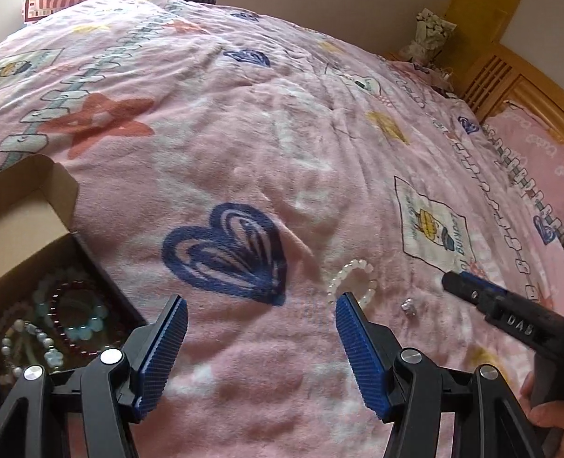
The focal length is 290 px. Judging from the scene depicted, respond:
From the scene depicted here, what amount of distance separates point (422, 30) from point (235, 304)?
1.984m

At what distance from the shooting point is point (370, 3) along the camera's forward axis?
1357 mm

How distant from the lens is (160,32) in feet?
1.896

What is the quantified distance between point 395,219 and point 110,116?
1.411 feet

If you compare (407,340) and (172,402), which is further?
(407,340)

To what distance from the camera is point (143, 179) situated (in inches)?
11.12

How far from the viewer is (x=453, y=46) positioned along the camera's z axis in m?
1.322

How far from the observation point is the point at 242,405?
19.4 cm

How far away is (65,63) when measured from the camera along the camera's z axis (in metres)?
0.382

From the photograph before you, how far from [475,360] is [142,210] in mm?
450

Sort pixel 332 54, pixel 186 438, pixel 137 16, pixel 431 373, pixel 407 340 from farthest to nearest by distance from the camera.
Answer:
pixel 332 54, pixel 137 16, pixel 407 340, pixel 186 438, pixel 431 373

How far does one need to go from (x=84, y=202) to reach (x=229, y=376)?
0.217 meters

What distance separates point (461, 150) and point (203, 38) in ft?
2.642

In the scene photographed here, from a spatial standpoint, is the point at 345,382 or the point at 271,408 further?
the point at 345,382

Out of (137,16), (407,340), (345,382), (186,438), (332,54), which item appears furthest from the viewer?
(332,54)

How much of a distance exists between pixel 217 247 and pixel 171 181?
95 mm

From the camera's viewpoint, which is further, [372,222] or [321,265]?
[372,222]

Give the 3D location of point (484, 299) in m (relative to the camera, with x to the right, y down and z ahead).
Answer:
(0.158, 0.053, 0.176)

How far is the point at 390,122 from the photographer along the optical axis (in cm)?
64.9

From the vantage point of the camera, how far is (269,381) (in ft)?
0.704

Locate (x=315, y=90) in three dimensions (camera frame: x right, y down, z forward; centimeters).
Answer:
(8.0, -31.4, 59.7)

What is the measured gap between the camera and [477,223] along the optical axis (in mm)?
493

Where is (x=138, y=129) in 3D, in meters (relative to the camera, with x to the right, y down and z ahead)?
(-0.186, -0.131, 0.325)
